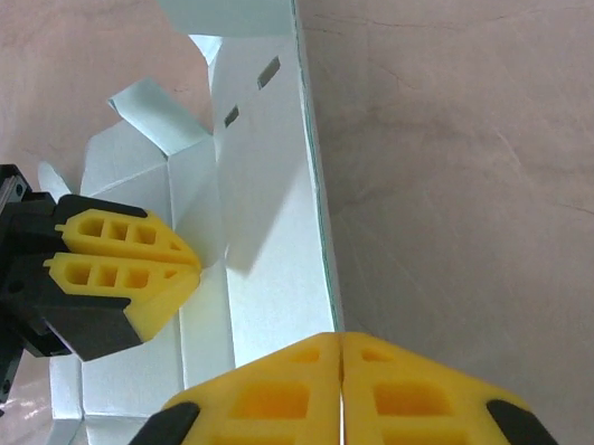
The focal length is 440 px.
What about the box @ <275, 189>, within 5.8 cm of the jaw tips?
No.
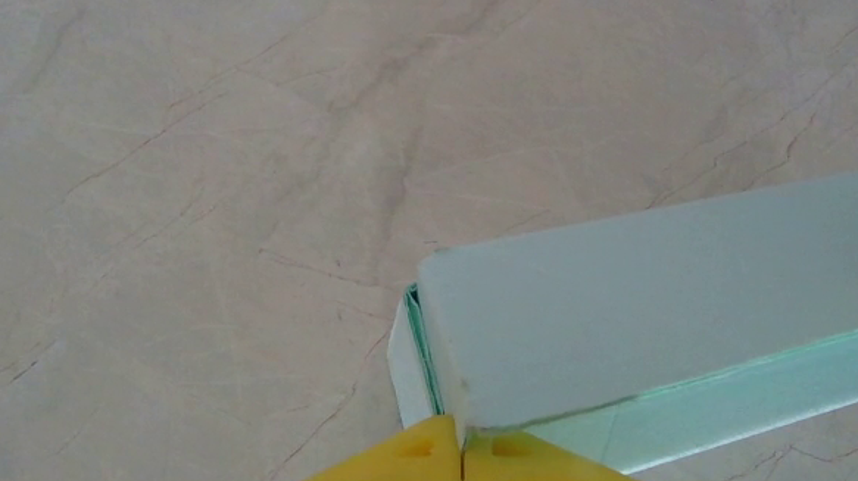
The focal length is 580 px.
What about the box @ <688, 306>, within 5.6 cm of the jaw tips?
Yes.
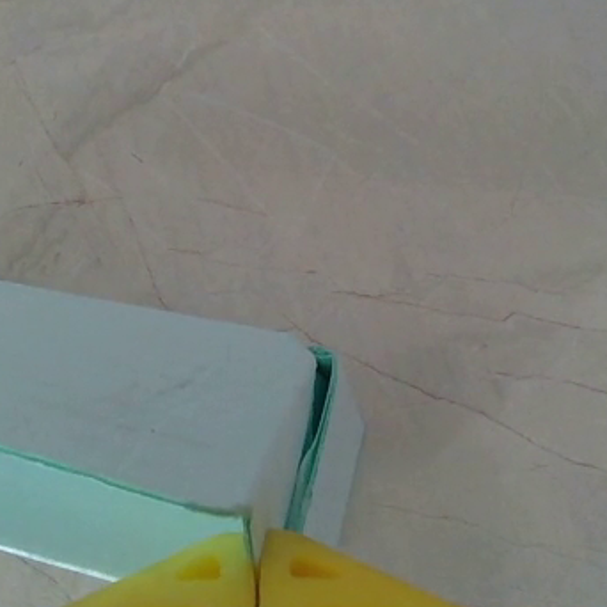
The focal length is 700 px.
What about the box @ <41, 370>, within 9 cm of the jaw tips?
Yes.
